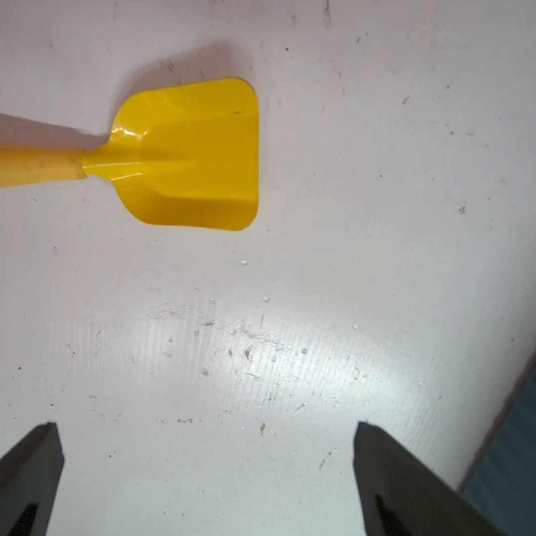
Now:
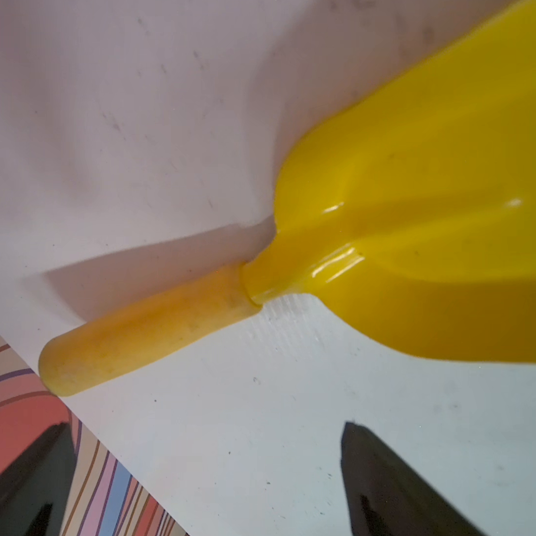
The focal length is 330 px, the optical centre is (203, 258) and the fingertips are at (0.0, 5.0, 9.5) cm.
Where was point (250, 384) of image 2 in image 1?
[46, 250]
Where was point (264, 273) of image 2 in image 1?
[95, 156]
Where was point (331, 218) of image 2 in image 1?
[135, 146]
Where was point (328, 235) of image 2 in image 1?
[131, 153]
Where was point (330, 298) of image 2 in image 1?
[120, 187]
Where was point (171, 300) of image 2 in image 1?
[33, 148]
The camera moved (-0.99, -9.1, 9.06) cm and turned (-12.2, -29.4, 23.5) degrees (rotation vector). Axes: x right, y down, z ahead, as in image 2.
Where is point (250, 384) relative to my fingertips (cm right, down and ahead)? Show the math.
In image 1: (46, 250)
Lens distortion: small
Corrected for the turn = (46, 250) rotated by (12.2, 29.4, -23.5) degrees = (216, 208)
Parallax in y = 208 − 384 = -176 px
Pixels from centre = 208 − 258 = -50 px
Depth = (focal length × move down − pixels from centre × move ahead) ÷ parallax = (330 × (-9.1) − (-50) × 9.06) ÷ (-176) = (-3003 − (-453)) ÷ (-176) = -2550 ÷ (-176) = 14.5 cm
Right of the camera ≈ 2.1 cm
Down from the camera ≈ 5.2 cm
From the fingertips = (right, down, depth) − fingertips = (2.1, 5.2, 14.5) − (0.0, 5.0, 9.5) = (2.1, 0.2, 5.0) cm
Between the fingers? no
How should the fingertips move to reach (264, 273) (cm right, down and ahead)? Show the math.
In image 1: (95, 156)
Lens distortion: small
Corrected for the turn = (95, 156) rotated by (12.2, 29.4, -23.5) degrees = (216, 102)
Parallax in y = 102 − 273 = -171 px
Pixels from centre = 102 − 258 = -156 px
Depth = (focal length × move down − pixels from centre × move ahead) ÷ parallax = (330 × (-9.1) − (-156) × 9.06) ÷ (-171) = (-3003 − (-1413.36)) ÷ (-171) = -1589.64 ÷ (-171) = 9.3 cm
Right of the camera = (x − centre x) × depth ÷ focal length = (264 − 203) × 9.3 ÷ 330 = 1.7 cm
Down from the camera = (y − centre y) × depth ÷ focal length = (273 − 258) × 9.3 ÷ 330 = 0.4 cm
From the fingertips = (right, down, depth) − fingertips = (1.7, 0.4, 9.3) − (0.0, 5.0, 9.5) = (1.7, -4.6, -0.2) cm
Between the fingers? no
